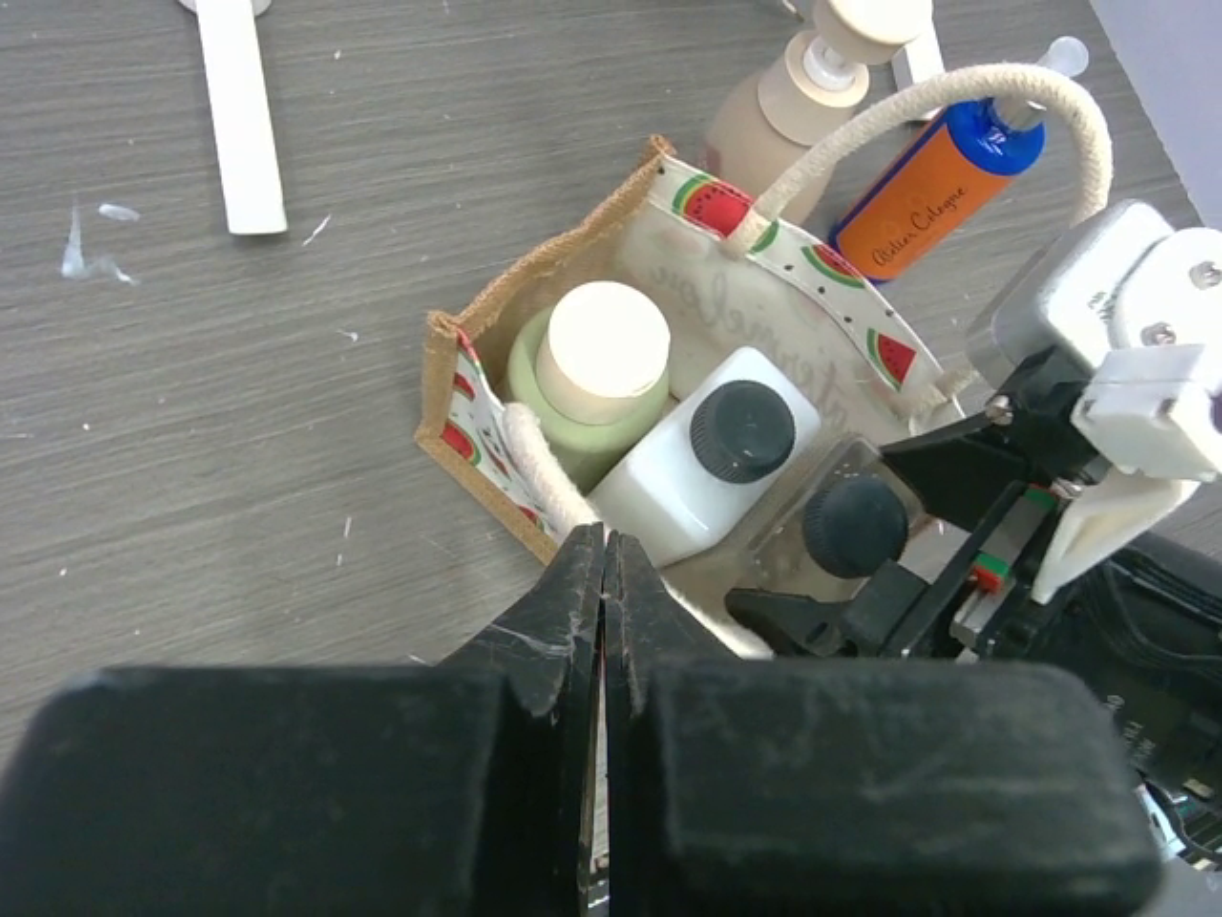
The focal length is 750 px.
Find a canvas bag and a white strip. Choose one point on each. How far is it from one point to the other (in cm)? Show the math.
Canvas bag: at (736, 277), depth: about 36.0 cm
White strip: at (252, 163), depth: about 40.3 cm
Difference in the image plane: about 26.5 cm
Depth difference = 40.3 - 36.0 = 4.3 cm
Total distance = sqrt(difference in the image plane^2 + depth difference^2) = sqrt(26.5^2 + 4.3^2) = 26.8 cm
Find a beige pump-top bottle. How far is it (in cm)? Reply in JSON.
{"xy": [783, 109], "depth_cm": 33.8}
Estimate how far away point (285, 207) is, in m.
0.426
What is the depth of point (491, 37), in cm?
48.9
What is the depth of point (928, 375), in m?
0.328
